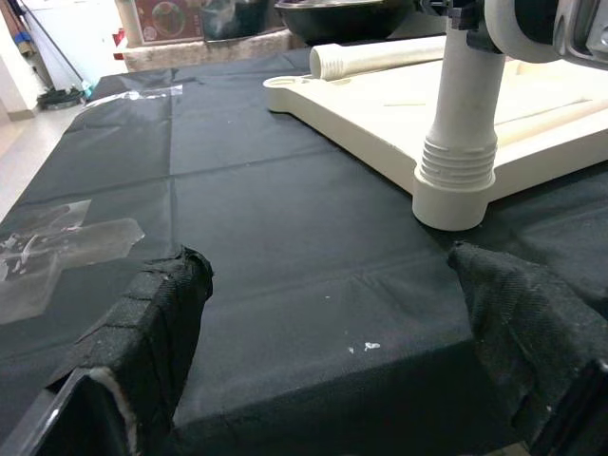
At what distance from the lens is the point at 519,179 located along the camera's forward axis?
0.932 feet

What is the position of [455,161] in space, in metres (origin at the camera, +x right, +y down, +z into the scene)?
(0.087, -0.040, 0.225)

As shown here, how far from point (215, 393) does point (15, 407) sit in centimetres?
9.4

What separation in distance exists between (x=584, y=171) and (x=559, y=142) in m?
0.062

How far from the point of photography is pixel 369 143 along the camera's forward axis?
1.159 ft

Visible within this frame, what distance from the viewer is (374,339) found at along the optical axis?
0.200 m

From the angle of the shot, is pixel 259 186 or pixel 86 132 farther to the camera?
pixel 86 132

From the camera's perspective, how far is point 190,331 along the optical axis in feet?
0.281

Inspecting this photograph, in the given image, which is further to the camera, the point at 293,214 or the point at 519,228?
the point at 293,214

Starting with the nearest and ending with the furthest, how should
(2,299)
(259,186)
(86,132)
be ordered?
(2,299) → (259,186) → (86,132)

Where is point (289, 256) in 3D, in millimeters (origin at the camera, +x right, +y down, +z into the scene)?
(-12, 19, 263)

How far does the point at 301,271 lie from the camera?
25.0 centimetres

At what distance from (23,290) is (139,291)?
0.764ft

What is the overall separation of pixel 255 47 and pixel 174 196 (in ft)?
3.087

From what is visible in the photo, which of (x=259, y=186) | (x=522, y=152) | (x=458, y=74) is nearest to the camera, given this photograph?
(x=458, y=74)

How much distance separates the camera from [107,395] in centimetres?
6.0

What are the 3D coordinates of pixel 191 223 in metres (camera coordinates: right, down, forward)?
(-0.092, -0.004, 0.306)

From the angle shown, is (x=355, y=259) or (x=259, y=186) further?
(x=259, y=186)

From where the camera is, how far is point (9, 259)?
279 millimetres

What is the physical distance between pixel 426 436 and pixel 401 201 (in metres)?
0.170

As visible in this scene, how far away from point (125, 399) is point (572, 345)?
72 millimetres

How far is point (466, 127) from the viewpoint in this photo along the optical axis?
21.4 centimetres

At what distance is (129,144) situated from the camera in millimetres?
457
